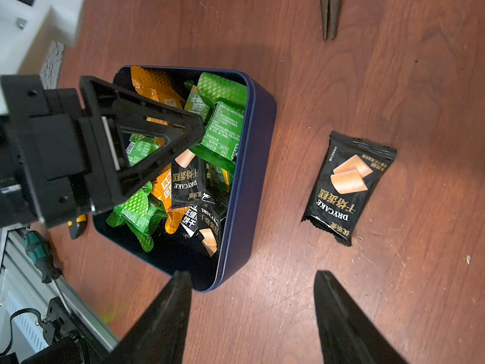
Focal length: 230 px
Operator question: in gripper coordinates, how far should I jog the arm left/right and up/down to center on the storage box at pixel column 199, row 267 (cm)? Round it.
6 left, then 11 down
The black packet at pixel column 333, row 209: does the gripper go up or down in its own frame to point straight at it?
down
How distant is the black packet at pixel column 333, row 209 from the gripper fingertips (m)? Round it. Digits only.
0.12
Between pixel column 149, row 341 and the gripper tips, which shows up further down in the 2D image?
pixel column 149, row 341
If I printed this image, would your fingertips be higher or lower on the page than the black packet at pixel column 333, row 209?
lower
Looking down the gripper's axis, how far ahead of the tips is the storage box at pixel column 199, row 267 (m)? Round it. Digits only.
0.10
